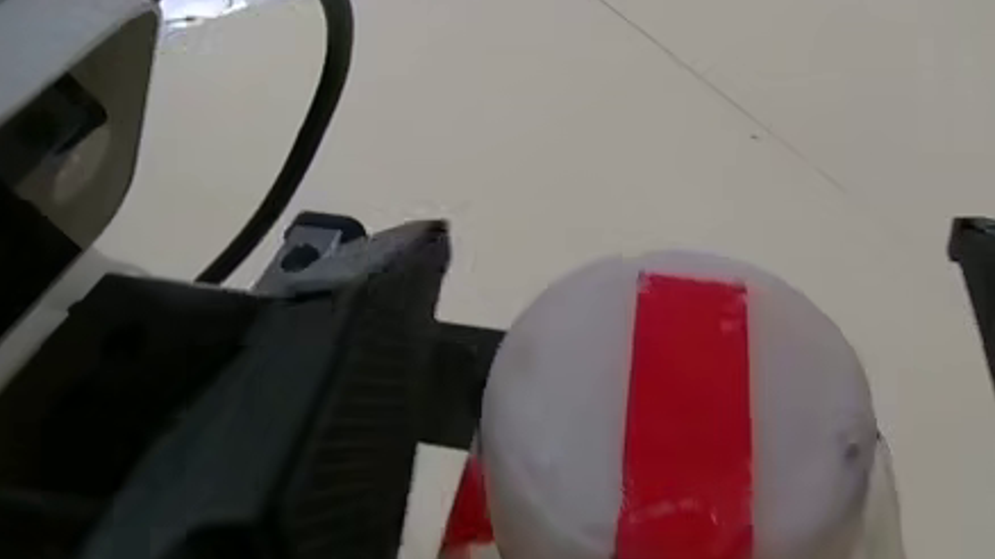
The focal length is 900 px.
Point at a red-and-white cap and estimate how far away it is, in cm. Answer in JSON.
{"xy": [682, 451], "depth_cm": 7.8}
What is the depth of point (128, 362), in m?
0.110
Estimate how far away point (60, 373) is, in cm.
10.8
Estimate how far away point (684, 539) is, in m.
0.074
